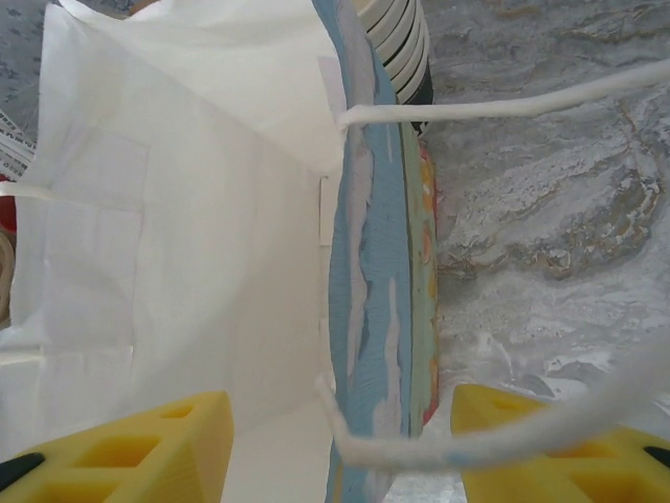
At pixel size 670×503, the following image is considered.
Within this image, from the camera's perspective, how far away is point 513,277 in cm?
33.2

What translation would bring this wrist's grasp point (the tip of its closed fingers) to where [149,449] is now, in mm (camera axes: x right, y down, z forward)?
(-34, -1, -23)

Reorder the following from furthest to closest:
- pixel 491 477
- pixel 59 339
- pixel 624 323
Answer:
1. pixel 624 323
2. pixel 59 339
3. pixel 491 477

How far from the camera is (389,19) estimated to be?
21.0 cm

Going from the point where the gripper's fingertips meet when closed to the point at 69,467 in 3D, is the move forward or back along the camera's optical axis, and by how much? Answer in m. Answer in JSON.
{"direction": "back", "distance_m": 0.032}

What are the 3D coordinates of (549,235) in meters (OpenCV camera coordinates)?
(0.170, -0.013, 0.326)

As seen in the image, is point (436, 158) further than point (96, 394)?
Yes

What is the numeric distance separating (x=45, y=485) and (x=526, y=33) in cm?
42.0

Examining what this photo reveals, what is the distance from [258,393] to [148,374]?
0.104m

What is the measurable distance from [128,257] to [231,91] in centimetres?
11.2

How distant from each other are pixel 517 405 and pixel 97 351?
0.172 meters

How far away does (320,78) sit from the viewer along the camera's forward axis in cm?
24.4

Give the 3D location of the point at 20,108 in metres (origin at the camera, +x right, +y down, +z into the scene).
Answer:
(-0.480, -0.218, 0.615)

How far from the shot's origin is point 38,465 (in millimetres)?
62

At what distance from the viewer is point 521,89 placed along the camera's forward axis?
345 millimetres

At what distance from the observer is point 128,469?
6.0 centimetres

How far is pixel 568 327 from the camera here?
314 millimetres

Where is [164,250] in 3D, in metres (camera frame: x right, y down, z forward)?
(-0.090, -0.001, 0.214)

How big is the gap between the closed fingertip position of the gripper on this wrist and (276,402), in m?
0.238

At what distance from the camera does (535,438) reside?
0.068 metres

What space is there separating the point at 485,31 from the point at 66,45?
0.333 m

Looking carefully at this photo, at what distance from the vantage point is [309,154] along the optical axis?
347 millimetres

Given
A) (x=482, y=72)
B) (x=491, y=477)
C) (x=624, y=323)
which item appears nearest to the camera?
(x=491, y=477)

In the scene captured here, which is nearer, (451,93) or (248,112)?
(248,112)

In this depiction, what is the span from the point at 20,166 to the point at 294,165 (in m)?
0.279

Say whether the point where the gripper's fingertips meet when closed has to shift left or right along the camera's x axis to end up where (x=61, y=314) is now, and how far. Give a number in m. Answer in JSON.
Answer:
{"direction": "left", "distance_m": 0.113}

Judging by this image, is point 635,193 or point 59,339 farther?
point 635,193
